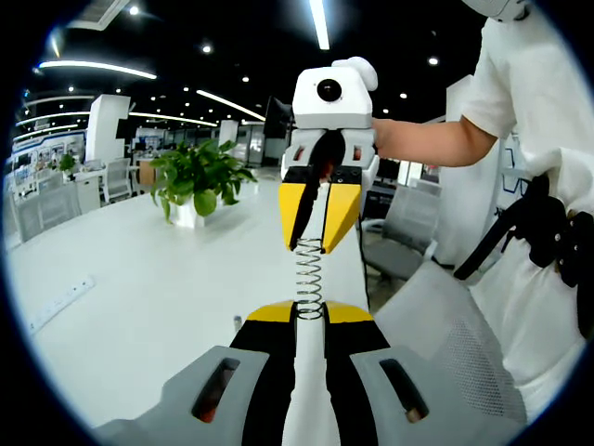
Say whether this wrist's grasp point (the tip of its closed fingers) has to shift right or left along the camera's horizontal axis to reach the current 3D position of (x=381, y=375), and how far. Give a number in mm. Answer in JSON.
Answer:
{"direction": "right", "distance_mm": 21}

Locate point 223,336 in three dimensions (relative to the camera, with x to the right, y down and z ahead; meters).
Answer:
(-0.128, 0.186, 0.248)

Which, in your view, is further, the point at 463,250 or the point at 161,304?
the point at 463,250

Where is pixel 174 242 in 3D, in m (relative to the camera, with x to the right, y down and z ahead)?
(-0.386, 0.072, 0.485)

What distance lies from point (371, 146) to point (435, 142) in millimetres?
175

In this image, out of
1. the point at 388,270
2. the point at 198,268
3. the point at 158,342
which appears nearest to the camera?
the point at 158,342

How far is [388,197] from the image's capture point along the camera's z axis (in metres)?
2.514

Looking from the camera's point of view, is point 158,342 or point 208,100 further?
point 208,100

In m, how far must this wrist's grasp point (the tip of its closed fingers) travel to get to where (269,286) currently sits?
0.305

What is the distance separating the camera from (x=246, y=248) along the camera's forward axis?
53.4 centimetres

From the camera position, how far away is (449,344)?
165 mm

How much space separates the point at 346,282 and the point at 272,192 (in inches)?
37.39

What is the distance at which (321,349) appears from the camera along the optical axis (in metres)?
0.258

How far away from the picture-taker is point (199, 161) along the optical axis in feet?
1.671

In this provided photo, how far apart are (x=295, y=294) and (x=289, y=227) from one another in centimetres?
30.1

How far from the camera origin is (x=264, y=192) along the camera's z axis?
1.251 m

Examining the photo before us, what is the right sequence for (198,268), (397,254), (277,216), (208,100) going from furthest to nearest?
(208,100), (397,254), (277,216), (198,268)

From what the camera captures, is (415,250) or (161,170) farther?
(415,250)

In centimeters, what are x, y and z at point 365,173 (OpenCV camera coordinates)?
(4.6, -3.4, 14.4)

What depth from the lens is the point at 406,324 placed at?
9.79 inches

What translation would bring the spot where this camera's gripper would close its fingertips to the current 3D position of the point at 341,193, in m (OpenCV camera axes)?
(0.020, -0.074, 0.013)

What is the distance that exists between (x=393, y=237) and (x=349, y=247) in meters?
1.068

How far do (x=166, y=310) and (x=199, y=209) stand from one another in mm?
341

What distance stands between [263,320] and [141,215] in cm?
83.3

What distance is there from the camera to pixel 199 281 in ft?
1.181

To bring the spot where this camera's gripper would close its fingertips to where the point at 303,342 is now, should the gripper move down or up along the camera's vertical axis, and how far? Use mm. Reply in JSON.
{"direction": "down", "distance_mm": 141}

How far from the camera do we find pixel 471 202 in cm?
154.6
